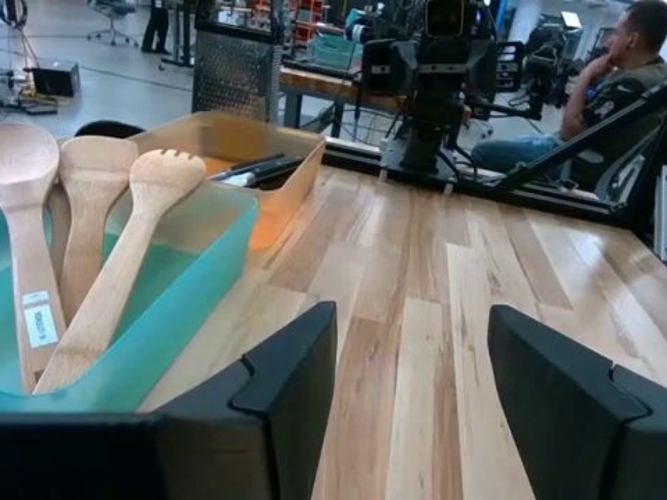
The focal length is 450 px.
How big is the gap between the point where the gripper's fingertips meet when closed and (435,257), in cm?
37.7

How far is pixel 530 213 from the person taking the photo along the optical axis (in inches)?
25.27

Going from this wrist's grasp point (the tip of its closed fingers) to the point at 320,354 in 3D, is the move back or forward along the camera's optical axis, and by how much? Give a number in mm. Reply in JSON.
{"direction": "back", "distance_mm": 25}

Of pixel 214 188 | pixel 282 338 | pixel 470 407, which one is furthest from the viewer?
pixel 214 188

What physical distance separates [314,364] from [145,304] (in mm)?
301

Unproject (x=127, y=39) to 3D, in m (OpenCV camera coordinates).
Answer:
(-2.211, -2.271, 5.075)

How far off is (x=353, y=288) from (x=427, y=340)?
86mm

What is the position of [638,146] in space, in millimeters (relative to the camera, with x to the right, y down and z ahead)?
(514, -175, 710)

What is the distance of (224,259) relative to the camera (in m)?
0.356

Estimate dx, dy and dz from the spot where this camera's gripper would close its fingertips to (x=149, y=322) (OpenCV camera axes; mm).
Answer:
(-125, 21, 159)

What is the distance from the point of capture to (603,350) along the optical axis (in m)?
0.360

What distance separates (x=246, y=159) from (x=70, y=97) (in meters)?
3.689

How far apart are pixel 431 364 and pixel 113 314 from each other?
208 millimetres

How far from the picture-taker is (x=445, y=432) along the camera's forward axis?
0.269m

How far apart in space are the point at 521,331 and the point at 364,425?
8.05 inches

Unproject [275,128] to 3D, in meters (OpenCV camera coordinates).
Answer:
(-0.081, -0.175, 0.660)

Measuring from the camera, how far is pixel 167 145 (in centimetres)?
61.3

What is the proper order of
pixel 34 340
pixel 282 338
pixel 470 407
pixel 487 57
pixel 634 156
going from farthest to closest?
pixel 634 156 > pixel 487 57 > pixel 470 407 > pixel 34 340 > pixel 282 338

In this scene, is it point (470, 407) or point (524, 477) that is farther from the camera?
point (470, 407)

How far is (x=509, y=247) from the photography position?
0.522 meters

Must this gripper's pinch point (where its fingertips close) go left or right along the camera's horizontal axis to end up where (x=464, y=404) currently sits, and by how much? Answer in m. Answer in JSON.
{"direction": "right", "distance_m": 0.067}

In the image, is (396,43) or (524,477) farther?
(396,43)

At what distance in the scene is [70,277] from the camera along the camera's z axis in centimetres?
29.3

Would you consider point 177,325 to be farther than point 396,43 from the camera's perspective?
No

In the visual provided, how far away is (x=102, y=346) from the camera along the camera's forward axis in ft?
0.797

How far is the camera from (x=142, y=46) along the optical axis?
16.495ft

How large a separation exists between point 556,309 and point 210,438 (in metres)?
0.433
